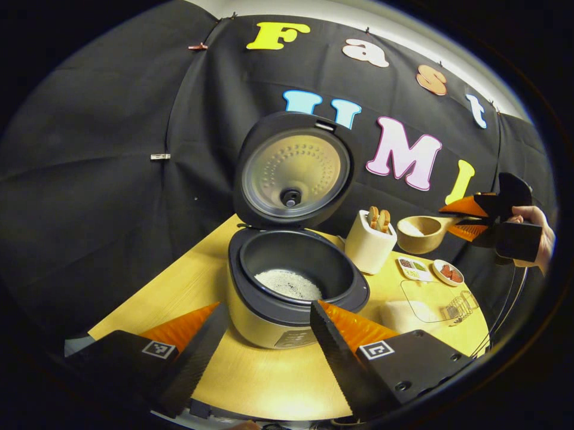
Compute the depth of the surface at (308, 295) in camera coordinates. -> The camera is 36.6 cm from the surface at (308, 295).
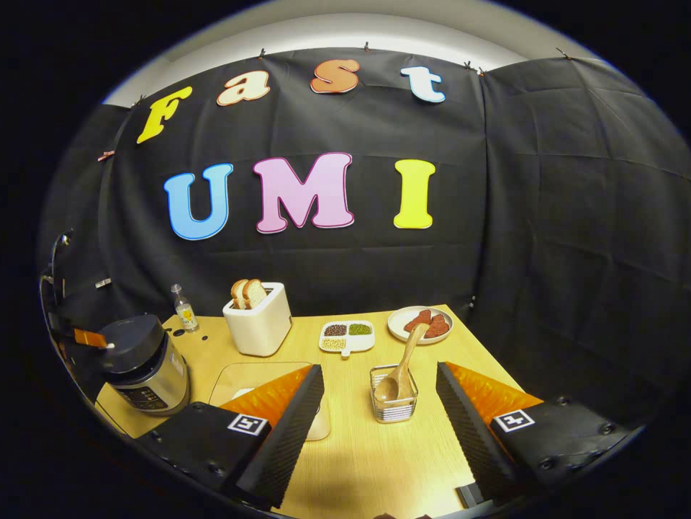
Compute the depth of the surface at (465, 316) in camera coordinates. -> The camera is 98.2 cm from the surface at (465, 316).
